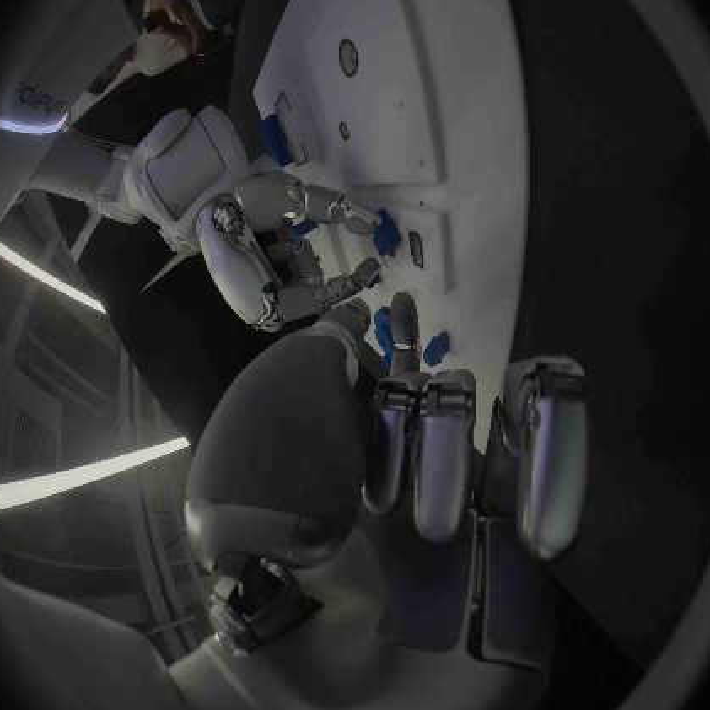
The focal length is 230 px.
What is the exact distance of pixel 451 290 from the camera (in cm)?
16.2

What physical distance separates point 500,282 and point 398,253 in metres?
0.09

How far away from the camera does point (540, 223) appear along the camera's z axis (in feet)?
0.28

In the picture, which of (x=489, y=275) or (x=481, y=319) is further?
(x=481, y=319)

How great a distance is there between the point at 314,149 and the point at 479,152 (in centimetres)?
17.9

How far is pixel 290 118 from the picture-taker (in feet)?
0.60

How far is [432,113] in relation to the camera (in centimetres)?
9.3

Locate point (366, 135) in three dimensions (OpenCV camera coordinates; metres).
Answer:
(0.009, -0.127, 0.136)

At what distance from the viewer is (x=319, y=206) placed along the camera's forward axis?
0.549 feet

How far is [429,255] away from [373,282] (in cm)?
10.3

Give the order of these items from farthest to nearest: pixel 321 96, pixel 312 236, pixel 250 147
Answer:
pixel 250 147
pixel 312 236
pixel 321 96

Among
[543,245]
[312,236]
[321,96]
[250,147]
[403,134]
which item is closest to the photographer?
[543,245]

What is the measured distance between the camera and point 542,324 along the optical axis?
11.3 centimetres

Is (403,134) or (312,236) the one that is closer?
(403,134)

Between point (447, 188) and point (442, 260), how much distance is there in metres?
0.04

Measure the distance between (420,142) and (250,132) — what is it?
1.559 feet

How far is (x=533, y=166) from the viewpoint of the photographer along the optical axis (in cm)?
7.3

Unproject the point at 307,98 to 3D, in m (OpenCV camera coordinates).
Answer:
(-0.048, -0.207, 0.172)

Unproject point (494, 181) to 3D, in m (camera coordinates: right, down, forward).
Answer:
(0.072, -0.071, 0.091)

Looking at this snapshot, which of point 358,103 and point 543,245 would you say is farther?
point 358,103

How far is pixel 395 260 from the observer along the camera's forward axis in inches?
7.57

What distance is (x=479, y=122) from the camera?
0.259ft

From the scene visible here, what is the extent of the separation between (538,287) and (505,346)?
0.04m
